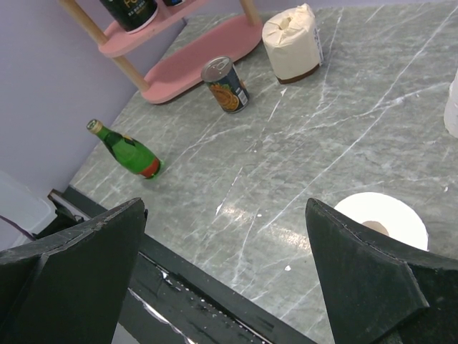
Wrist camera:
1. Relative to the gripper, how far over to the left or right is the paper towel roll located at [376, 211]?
Probably 17.8 cm to the right.
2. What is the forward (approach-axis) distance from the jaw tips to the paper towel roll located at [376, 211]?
10.1 cm more.
